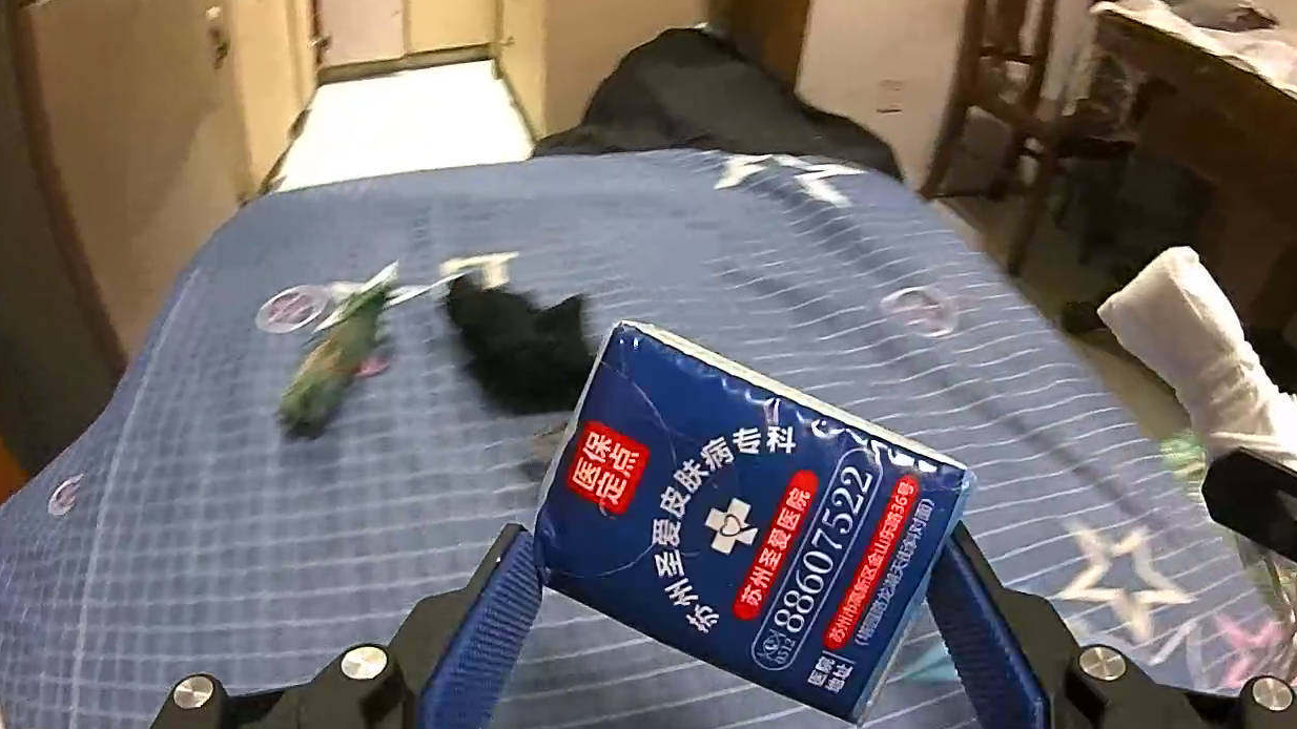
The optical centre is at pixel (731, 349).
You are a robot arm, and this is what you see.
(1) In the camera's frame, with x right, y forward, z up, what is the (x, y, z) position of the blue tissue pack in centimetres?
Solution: (0.0, 10.5, -2.5)
